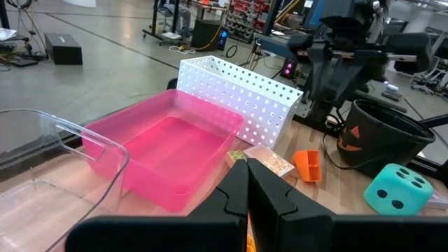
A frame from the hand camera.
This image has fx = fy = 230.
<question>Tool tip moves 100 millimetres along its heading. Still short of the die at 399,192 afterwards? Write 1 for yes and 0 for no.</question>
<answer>1</answer>
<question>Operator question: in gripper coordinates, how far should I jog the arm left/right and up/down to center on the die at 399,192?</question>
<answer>right: 29.9 centimetres / down: 18.9 centimetres</answer>
